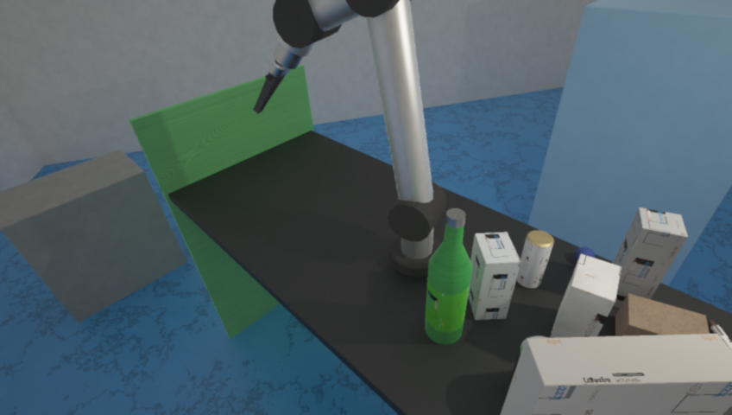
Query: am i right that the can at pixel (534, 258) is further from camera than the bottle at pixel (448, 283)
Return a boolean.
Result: true
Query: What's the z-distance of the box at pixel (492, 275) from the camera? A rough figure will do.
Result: 72 cm
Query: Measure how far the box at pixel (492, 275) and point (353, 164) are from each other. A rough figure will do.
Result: 74 cm
